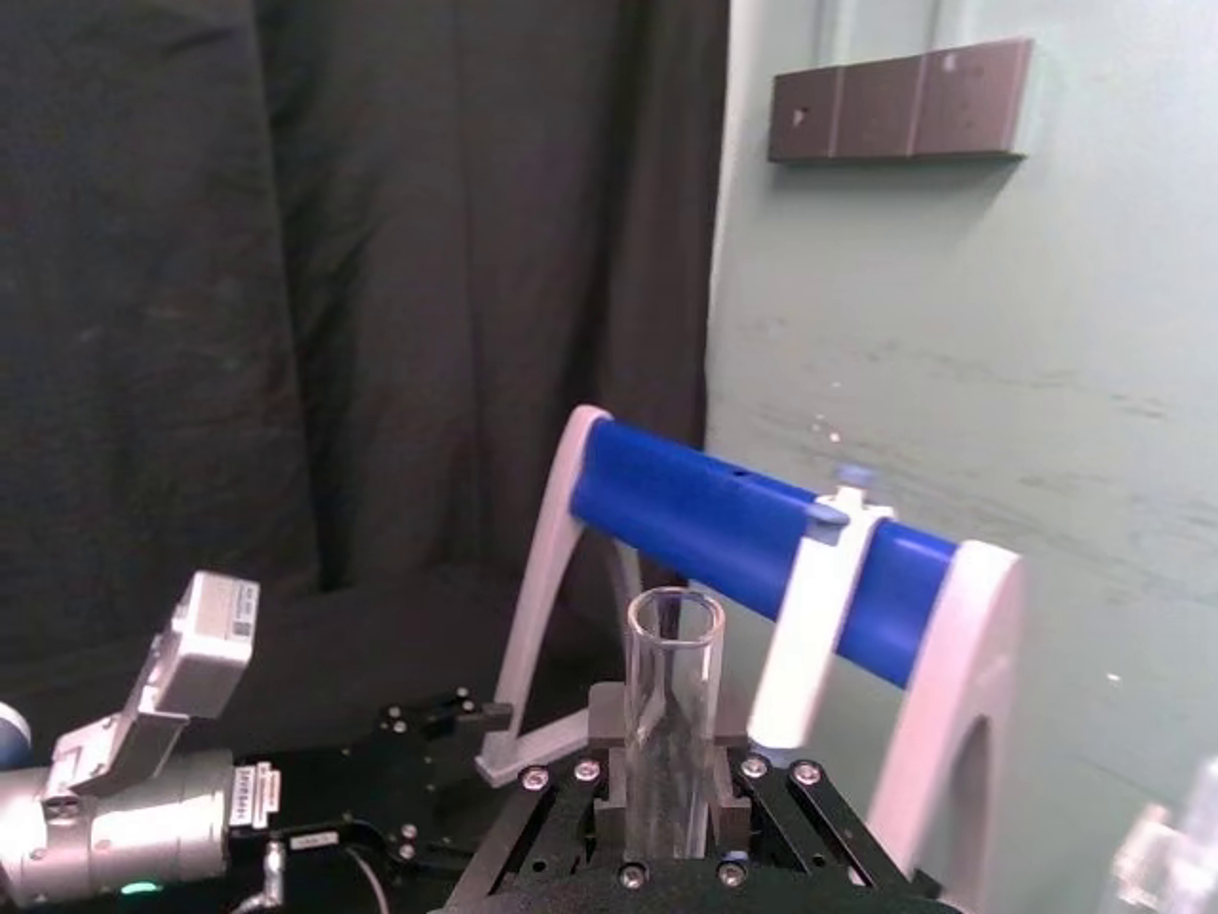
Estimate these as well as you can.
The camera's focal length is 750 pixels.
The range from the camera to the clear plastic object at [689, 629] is 12.2 cm.
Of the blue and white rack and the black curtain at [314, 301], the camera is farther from the black curtain.
